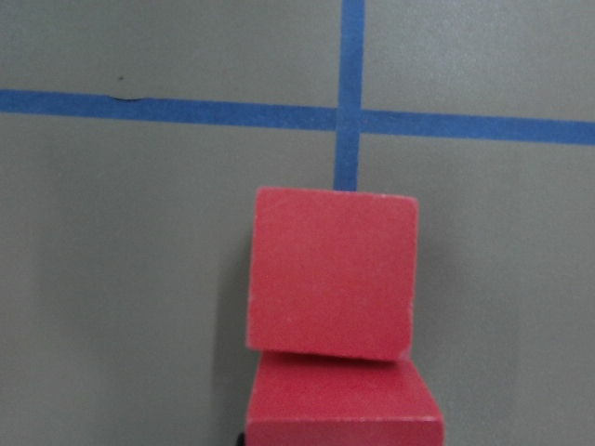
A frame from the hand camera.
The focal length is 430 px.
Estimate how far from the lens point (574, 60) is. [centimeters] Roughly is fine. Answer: Depth: 18 cm.
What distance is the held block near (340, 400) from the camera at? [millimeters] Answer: I'd estimate 116 mm.
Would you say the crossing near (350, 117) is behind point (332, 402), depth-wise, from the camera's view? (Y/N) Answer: Y.
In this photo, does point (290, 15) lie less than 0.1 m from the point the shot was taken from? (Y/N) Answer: N.
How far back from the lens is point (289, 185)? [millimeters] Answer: 182 mm from the camera.
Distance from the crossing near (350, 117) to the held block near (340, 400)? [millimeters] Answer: Just about 115 mm.
